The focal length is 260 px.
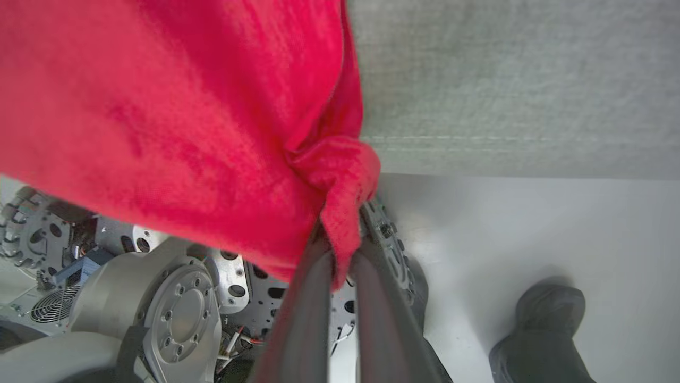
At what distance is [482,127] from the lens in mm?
167

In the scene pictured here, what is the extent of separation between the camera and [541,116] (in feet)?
0.515
